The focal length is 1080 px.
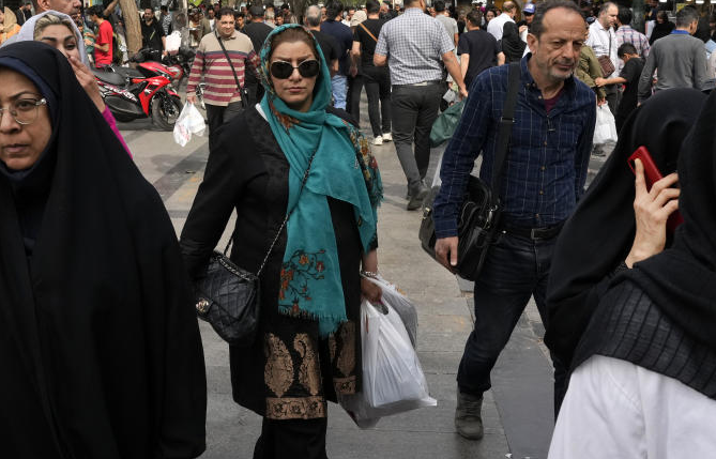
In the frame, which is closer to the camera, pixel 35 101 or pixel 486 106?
pixel 35 101

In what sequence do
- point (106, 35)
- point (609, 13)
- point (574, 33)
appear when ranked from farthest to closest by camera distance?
point (106, 35) → point (609, 13) → point (574, 33)

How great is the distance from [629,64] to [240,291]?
27.9 ft

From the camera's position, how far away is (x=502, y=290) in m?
4.36

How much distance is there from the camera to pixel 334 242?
140 inches

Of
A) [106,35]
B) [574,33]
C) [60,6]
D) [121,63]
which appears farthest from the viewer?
[121,63]

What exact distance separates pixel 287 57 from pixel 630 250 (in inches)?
70.6

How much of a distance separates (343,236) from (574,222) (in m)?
1.41

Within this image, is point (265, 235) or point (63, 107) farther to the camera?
point (265, 235)

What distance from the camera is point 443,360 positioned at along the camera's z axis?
5846 millimetres

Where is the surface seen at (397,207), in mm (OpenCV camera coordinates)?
(368, -208, 9965)

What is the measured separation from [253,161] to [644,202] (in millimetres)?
1731

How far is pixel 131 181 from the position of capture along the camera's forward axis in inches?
101

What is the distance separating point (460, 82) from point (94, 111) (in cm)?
812

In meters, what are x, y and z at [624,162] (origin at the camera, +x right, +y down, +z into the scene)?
(0.56, -0.14, 2.22)

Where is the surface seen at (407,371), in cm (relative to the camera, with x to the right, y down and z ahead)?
(17, 50, 376)

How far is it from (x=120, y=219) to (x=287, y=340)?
3.87 ft

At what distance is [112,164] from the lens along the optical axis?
2.54 meters

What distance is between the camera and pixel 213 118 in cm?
1102

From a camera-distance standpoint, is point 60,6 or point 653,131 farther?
point 60,6

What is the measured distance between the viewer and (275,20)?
2443 centimetres

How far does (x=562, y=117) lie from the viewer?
426 centimetres

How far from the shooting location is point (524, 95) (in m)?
4.24
